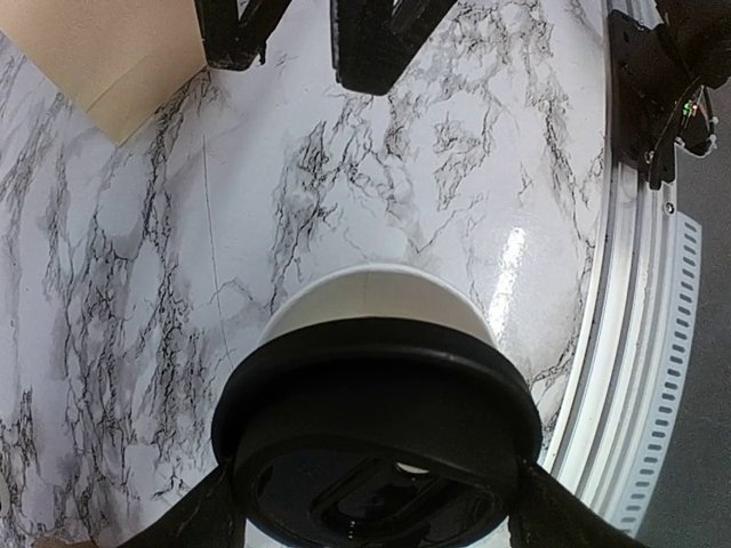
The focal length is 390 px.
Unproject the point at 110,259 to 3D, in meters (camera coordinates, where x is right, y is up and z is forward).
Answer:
(-0.186, 0.016, 0.229)

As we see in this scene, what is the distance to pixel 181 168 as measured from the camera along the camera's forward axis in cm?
24.0

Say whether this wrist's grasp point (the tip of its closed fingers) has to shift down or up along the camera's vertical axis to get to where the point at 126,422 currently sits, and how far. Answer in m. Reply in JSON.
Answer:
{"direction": "down", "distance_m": 0.044}

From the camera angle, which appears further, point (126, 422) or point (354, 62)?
point (126, 422)

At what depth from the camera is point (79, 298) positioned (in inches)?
8.84

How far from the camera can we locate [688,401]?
9.55 inches

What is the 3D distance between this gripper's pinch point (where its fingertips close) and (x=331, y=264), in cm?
16.0

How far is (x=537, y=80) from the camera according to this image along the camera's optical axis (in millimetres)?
265

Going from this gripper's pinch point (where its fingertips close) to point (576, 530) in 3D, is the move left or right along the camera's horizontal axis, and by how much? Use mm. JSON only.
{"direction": "right", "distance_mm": 38}

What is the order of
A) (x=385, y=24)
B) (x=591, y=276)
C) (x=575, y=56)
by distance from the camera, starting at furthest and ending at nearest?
(x=575, y=56) > (x=591, y=276) > (x=385, y=24)

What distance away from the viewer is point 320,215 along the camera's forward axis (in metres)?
0.241

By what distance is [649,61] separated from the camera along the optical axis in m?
0.232

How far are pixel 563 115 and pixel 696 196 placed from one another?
0.158m

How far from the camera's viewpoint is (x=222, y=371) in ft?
0.739

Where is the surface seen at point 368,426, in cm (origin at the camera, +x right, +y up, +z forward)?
(-0.1, -2.5, 6.5)

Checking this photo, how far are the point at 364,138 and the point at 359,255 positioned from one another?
0.266 ft

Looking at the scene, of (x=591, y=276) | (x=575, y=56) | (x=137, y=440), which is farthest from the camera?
(x=575, y=56)

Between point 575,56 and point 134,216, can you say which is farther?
point 575,56

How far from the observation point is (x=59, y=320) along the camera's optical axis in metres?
0.221

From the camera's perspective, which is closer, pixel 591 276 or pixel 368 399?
pixel 368 399

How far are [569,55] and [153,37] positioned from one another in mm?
332

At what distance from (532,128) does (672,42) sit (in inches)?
6.03

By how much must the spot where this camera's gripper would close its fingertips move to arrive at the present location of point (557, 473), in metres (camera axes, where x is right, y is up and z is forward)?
(0.131, -0.083, 0.137)

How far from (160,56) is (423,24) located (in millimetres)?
227

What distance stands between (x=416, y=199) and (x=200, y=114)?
16.9cm

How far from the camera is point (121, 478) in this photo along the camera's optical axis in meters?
0.210

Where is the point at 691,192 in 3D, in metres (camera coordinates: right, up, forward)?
(0.295, 0.083, 0.266)
